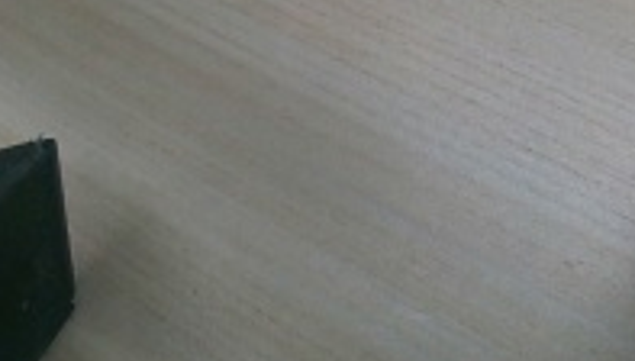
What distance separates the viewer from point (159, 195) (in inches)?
4.15

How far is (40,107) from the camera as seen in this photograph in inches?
4.39

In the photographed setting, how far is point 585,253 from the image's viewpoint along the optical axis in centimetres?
10.0

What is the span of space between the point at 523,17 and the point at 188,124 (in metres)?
0.058

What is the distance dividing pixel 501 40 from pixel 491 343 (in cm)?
4.9

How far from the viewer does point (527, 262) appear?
100 millimetres

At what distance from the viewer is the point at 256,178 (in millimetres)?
106

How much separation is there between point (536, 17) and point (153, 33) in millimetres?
65

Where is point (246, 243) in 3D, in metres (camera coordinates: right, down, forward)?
(-0.010, 0.009, 0.102)

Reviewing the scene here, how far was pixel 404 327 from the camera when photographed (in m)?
0.097

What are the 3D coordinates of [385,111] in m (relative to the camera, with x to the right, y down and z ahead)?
(0.011, -0.011, 0.110)

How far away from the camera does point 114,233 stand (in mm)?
103

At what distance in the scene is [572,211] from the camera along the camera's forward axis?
103 mm

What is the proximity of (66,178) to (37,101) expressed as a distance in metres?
0.015

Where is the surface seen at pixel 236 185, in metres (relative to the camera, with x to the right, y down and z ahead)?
(-0.012, 0.001, 0.106)

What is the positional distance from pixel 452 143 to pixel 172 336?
50 mm

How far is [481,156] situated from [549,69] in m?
0.020

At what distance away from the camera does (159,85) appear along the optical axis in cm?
11.2
